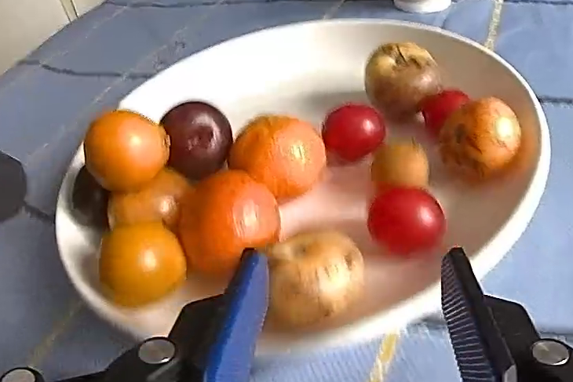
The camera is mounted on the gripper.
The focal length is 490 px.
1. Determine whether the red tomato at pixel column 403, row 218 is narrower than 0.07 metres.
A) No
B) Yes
B
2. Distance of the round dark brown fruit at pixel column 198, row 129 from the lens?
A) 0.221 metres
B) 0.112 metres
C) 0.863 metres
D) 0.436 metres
A
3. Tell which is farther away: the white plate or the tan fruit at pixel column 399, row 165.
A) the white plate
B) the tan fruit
A
